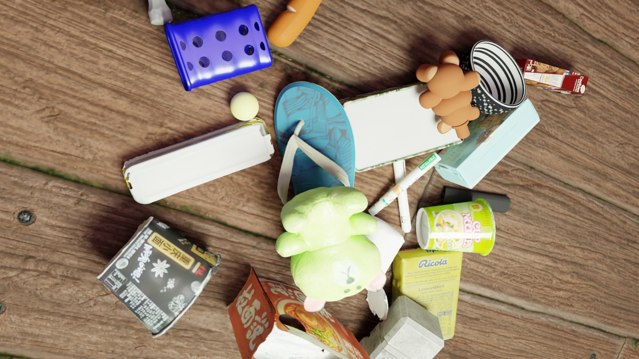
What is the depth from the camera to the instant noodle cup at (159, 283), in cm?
61.9
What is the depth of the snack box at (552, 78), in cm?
80.0
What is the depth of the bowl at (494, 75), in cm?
74.6
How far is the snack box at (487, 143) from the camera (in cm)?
77.4
